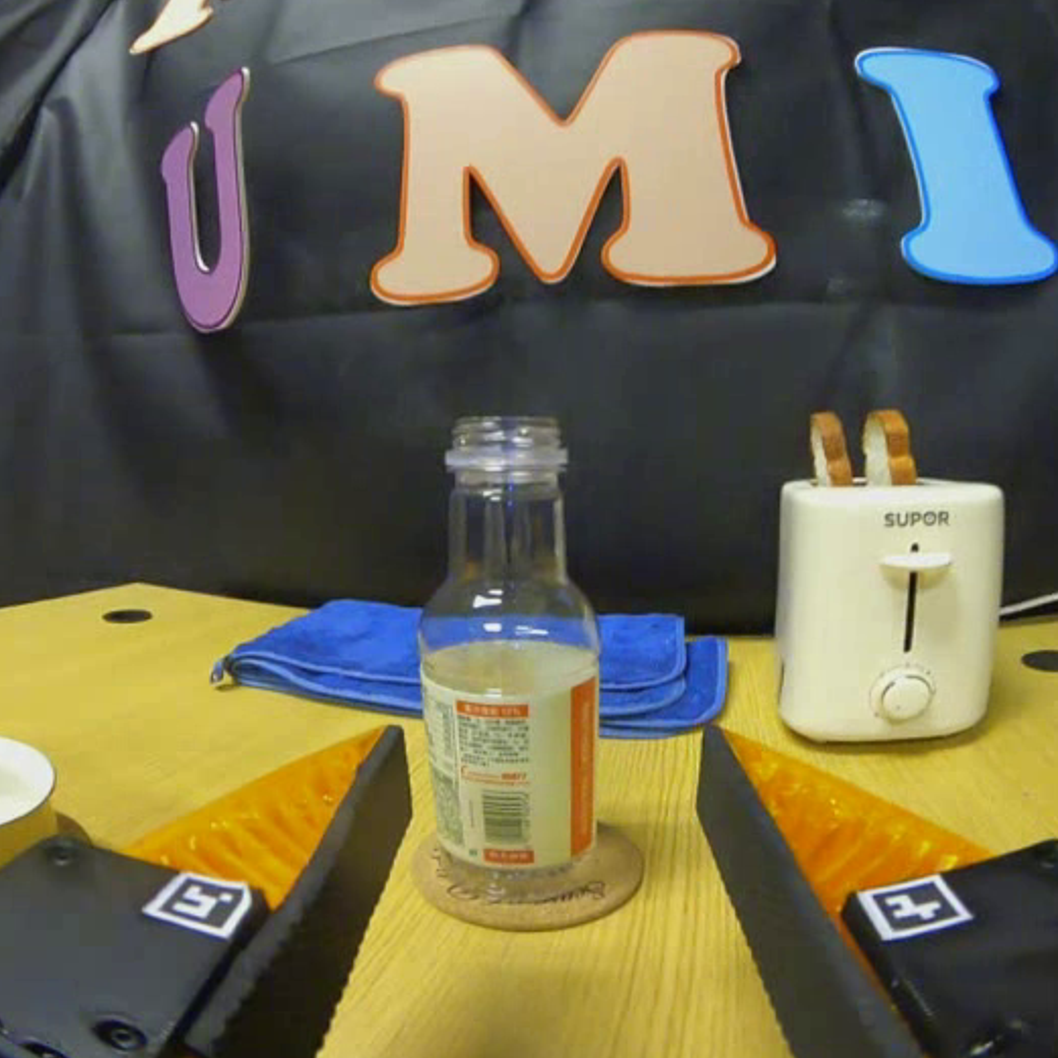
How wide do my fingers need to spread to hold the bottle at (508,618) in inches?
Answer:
2.1 inches
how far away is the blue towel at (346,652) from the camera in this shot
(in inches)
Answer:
17.6 inches
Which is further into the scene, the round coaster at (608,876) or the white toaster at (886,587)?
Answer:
The white toaster
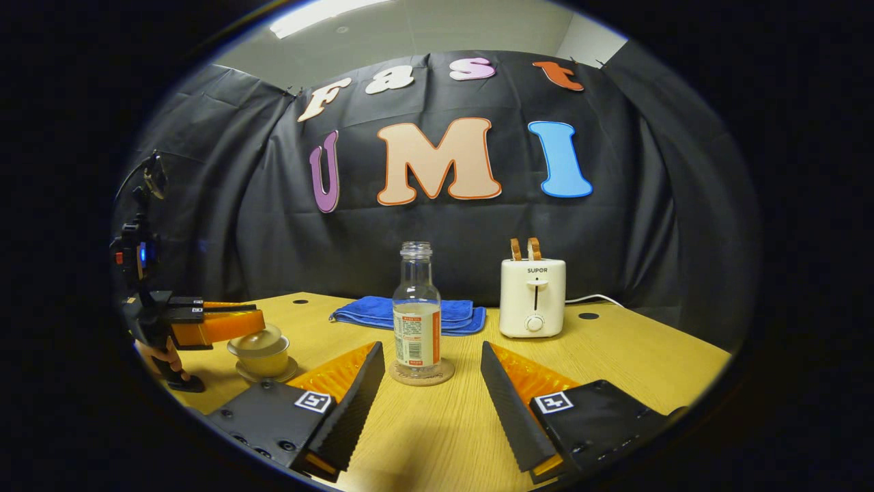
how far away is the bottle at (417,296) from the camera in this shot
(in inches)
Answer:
9.6 inches
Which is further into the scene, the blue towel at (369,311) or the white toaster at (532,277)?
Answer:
The blue towel
